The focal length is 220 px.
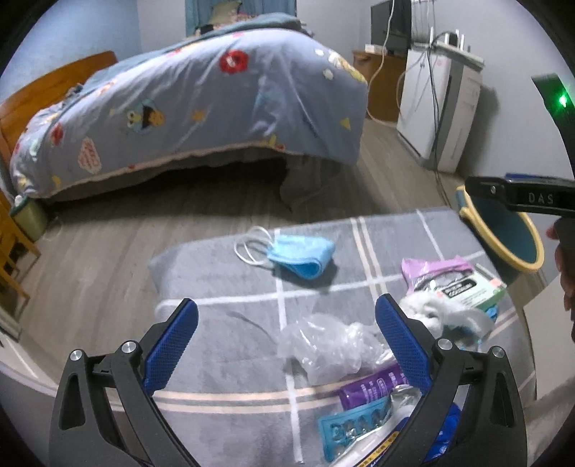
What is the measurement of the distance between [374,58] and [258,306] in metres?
1.537

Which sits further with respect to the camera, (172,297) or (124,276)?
(124,276)

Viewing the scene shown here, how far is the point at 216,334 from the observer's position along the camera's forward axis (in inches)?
8.76

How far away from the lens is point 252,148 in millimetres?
593

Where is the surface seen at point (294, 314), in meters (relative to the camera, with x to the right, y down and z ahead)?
(0.008, 0.088, 0.240)

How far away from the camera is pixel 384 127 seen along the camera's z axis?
1224mm

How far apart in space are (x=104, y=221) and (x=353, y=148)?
98.2cm

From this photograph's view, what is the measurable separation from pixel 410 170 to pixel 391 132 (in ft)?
1.577

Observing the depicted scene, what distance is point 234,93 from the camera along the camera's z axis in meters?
0.467

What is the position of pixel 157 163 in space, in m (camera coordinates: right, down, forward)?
(-0.421, -0.239, 0.600)

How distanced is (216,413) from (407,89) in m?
1.372

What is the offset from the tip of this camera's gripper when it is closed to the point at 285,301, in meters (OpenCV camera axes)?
(-0.003, 0.041, 0.121)

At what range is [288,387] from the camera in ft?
0.606

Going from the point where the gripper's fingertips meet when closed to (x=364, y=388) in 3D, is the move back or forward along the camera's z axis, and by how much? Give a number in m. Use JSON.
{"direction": "forward", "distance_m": 0.028}

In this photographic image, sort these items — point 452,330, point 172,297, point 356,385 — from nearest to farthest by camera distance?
point 356,385 < point 452,330 < point 172,297

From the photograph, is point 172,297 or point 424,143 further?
point 424,143

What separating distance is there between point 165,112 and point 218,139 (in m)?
0.194

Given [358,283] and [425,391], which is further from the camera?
[358,283]

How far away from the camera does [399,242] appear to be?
30.1cm

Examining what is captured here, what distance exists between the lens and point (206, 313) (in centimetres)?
24.0

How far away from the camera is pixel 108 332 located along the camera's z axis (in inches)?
16.08

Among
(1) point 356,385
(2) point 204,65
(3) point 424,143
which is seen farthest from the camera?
(3) point 424,143

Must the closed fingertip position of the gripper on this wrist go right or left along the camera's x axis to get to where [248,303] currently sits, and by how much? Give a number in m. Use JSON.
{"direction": "left", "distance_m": 0.046}

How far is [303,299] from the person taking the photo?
25.4cm

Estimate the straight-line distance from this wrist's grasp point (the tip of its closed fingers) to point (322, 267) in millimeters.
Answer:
122

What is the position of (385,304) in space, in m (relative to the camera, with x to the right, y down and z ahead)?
(0.048, 0.033, 0.098)

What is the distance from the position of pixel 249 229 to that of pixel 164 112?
1.458ft
